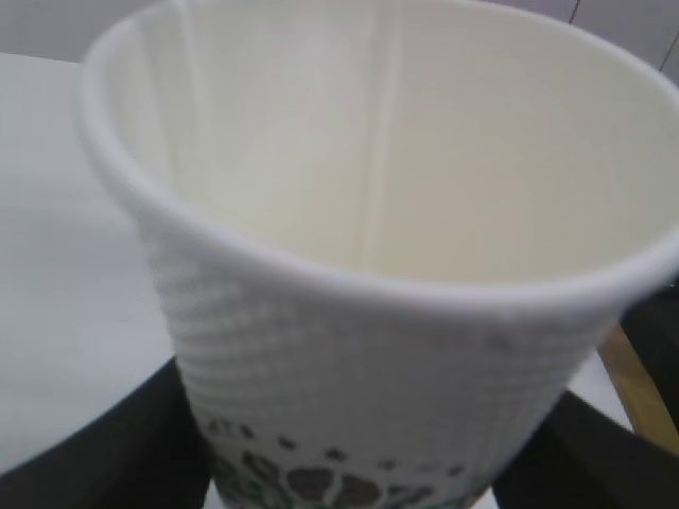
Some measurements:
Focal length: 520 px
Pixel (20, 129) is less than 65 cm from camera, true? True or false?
true

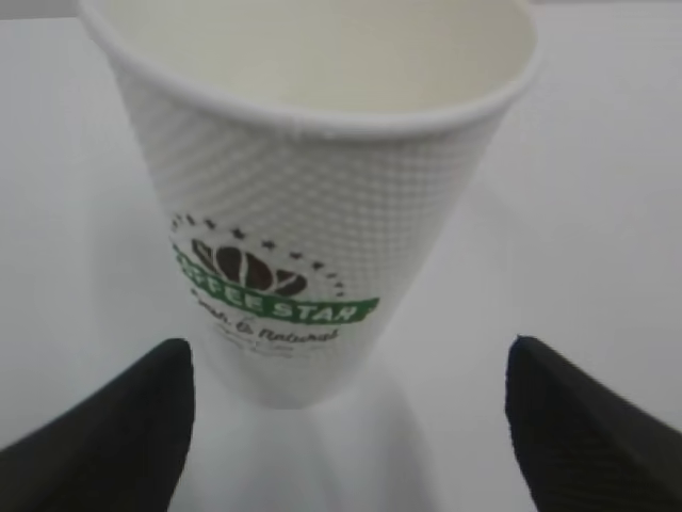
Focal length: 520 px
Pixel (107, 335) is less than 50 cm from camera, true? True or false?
true

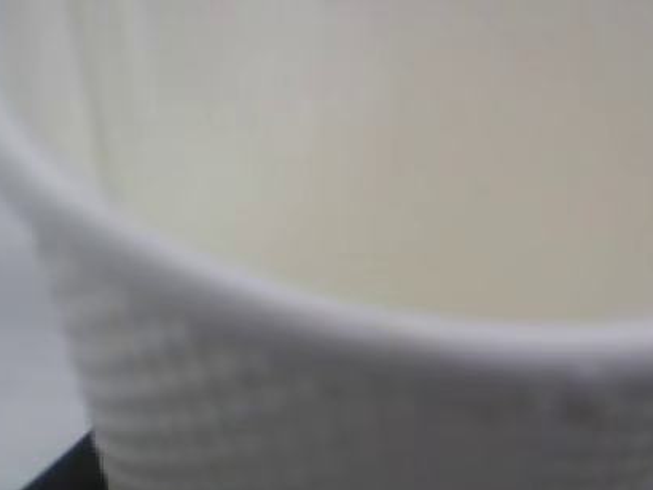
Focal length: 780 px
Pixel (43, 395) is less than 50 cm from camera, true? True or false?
true

